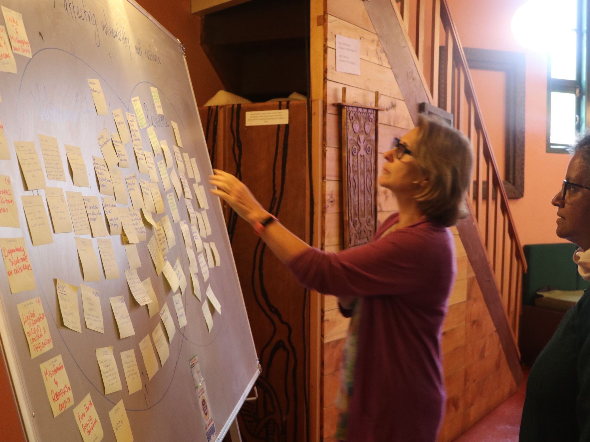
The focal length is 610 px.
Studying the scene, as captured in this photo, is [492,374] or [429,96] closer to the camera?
[429,96]

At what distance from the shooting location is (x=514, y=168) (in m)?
5.74

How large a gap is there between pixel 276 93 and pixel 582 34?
4545 millimetres

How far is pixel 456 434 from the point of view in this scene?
373cm

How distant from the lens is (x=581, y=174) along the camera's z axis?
1244 mm

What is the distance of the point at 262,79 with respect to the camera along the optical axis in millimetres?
3188

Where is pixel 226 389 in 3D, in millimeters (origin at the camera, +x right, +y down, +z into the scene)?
(-195, 482, 1712)

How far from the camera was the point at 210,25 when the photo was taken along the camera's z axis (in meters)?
3.27

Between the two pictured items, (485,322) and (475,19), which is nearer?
(485,322)

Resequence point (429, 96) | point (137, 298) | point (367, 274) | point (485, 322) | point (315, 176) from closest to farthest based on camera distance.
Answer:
point (137, 298) → point (367, 274) → point (315, 176) → point (429, 96) → point (485, 322)

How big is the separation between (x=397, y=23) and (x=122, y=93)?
85.8 inches

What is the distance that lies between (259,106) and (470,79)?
70.0 inches

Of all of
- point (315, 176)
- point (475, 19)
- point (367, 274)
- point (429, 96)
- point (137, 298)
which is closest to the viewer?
point (137, 298)

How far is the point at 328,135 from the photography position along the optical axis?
270 cm

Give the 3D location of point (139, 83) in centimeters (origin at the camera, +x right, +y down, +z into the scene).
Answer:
(-40, -36, 158)

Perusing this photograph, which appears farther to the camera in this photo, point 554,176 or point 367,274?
point 554,176

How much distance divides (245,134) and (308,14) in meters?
0.61

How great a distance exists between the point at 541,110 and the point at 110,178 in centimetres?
554

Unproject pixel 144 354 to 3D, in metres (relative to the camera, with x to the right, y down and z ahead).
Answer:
(-0.31, 0.28, 1.24)

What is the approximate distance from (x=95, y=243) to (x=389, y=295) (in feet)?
2.45

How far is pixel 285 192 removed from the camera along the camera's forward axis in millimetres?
2781

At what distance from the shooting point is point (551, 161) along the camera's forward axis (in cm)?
608

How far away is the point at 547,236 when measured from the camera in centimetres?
609
